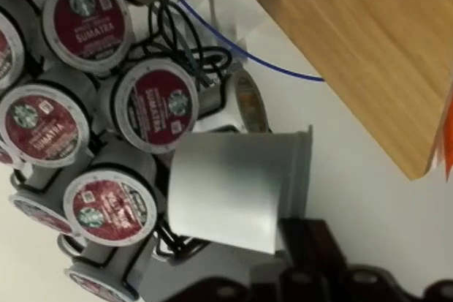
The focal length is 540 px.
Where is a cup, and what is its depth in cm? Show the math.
Pixel: (239, 175)
Endpoints: (170, 180), (307, 192)
Apparent size = sqrt((307 - 170)^2 + (192 - 180)^2) = 138 px
Actual size ≈ 4.6 cm
Distance = focal length * actual size / apparent size = 540 * 4.6 / 138 = 18.0 cm
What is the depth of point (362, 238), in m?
1.004
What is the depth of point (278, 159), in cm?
17.1
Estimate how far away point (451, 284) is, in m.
0.122
